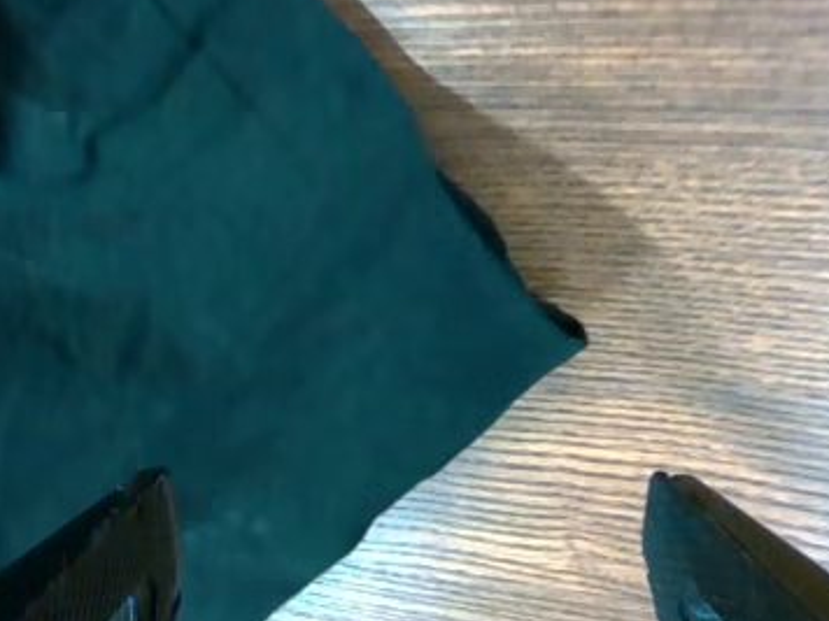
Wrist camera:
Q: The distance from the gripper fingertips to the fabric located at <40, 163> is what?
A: ~13cm
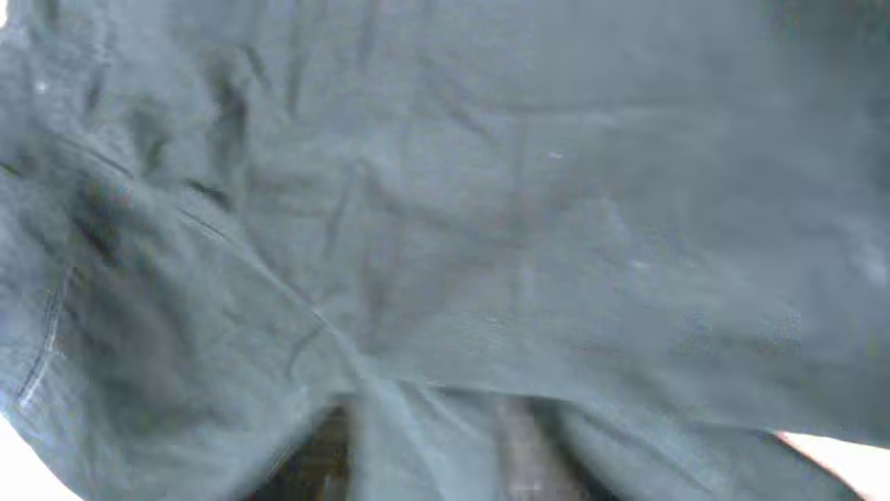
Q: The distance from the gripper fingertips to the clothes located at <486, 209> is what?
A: ~11cm
